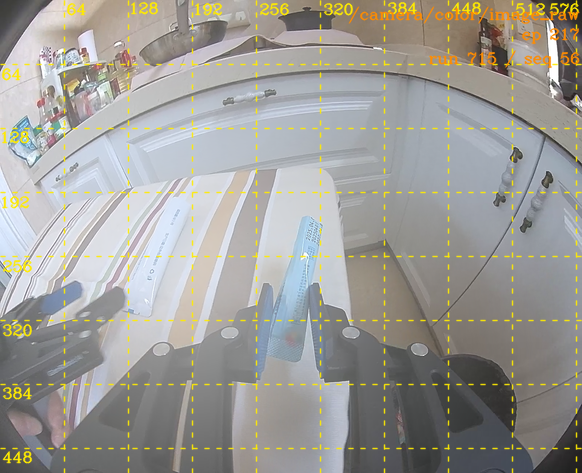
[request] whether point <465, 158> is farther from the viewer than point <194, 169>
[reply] no
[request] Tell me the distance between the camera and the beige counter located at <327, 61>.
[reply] 14.9 in
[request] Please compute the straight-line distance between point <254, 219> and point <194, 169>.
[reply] 15.7 in
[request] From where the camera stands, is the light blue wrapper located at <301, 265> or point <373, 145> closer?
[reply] the light blue wrapper located at <301, 265>
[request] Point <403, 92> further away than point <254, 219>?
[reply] yes
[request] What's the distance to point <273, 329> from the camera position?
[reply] 4.2 in
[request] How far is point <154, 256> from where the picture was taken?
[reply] 7.1 in
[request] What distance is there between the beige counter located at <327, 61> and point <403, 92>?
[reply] 9.1 in
